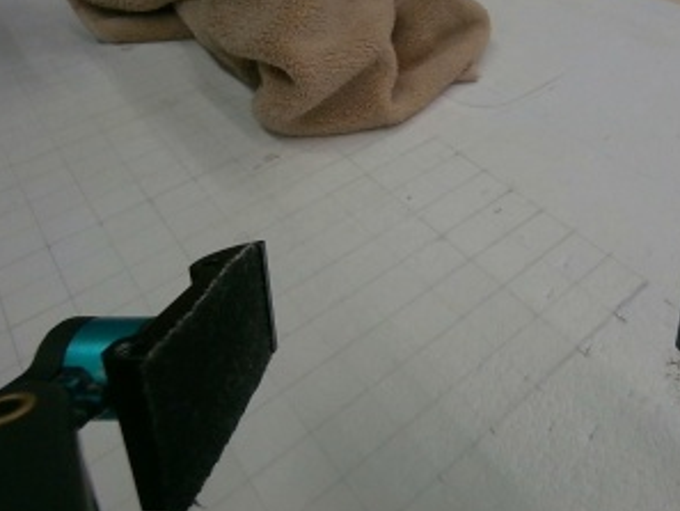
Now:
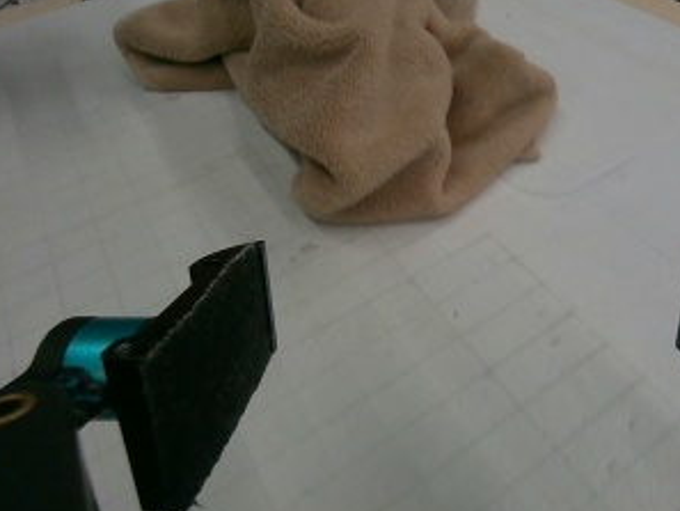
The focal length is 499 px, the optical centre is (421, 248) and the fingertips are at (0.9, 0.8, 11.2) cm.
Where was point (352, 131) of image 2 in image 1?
[306, 37]
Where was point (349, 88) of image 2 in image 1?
out of view
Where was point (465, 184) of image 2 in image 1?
[412, 96]
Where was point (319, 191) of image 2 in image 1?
[278, 97]
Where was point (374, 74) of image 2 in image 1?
out of view
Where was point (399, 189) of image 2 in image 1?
[352, 99]
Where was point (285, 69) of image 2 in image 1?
out of view
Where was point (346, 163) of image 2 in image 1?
[303, 65]
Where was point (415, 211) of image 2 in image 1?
[368, 119]
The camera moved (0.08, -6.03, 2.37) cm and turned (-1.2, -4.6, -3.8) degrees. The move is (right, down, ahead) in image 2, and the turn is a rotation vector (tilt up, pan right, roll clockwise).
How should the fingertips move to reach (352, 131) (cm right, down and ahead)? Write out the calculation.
Same point in image 1: (306, 37)
Lens distortion: small
With the camera's turn undone = (306, 37) rotated by (1.2, 4.6, 3.8) degrees = (361, 22)
Shift in y = 22 − 131 = -109 px
Pixels from centre = 22 − 248 = -226 px
Depth = (focal length × move down − pixels from centre × move ahead) / shift = (499 × (-6.03) − (-226) × 2.37) / (-109) = (-3008.97 − (-535.62)) / (-109) = -2473.35 / (-109) = 22.7 cm
Right of the camera = (x − centre x) × depth / focal length = (352 − 421) × 22.7 / 499 = -3.1 cm
Down from the camera = (y − centre y) × depth / focal length = (131 − 248) × 22.7 / 499 = -5.3 cm
Offset = (right, down, depth) − fingertips = (-3.1, -5.3, 22.7) − (0.9, 0.8, 11.2) = (-4.0, -6.1, 11.5) cm
Would closing now pinch that exact spot? no
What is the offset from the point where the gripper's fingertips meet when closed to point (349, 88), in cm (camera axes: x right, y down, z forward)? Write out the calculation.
Same point in image 1: out of view, so can't triangulate
Estimated depth ≈ 22.7 cm
Right of the camera = (x − centre x) × depth / focal length = (349 − 421) × 22.7 / 499 = -3.3 cm
Down from the camera = (y − centre y) × depth / focal length = (88 − 248) × 22.7 / 499 = -7.3 cm
Offset = (right, down, depth) − fingertips = (-3.3, -7.3, 22.7) − (0.9, 0.8, 11.2) = (-4.2, -8.1, 11.5) cm
Would closing now pinch that exact spot? no
